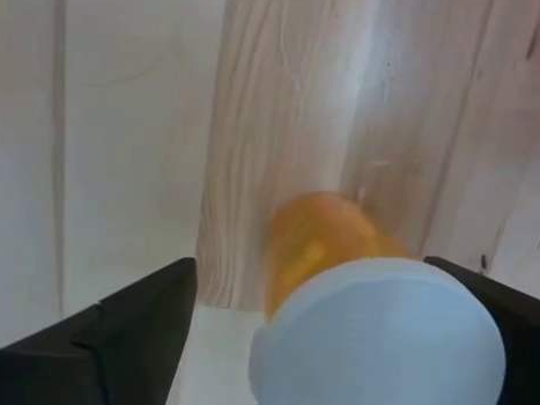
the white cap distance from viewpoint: 62 millimetres
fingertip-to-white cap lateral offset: right by 7 millimetres
